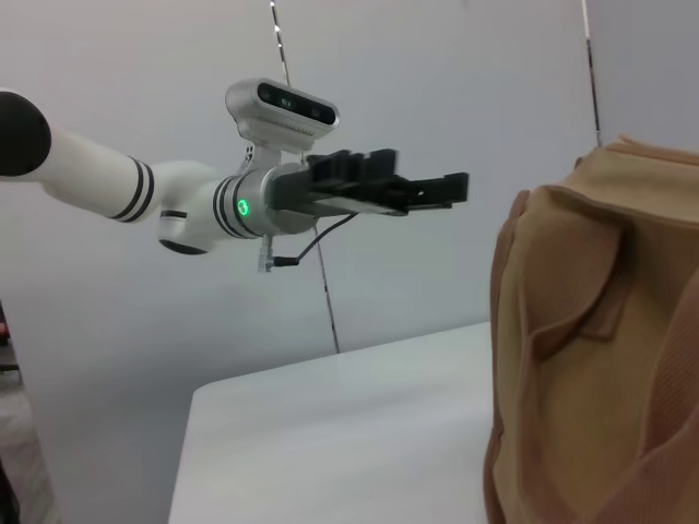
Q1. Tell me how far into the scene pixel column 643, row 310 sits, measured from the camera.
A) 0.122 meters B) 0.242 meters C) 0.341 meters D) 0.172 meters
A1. C)

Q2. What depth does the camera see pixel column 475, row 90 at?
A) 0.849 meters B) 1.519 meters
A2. A)

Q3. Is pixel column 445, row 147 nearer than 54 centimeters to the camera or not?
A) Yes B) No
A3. B)

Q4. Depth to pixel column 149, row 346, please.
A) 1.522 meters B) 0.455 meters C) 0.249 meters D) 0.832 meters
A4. D)

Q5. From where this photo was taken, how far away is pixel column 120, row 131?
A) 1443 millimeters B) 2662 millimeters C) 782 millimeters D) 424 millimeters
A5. C)

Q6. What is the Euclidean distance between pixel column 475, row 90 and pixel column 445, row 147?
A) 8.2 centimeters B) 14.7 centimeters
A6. A)

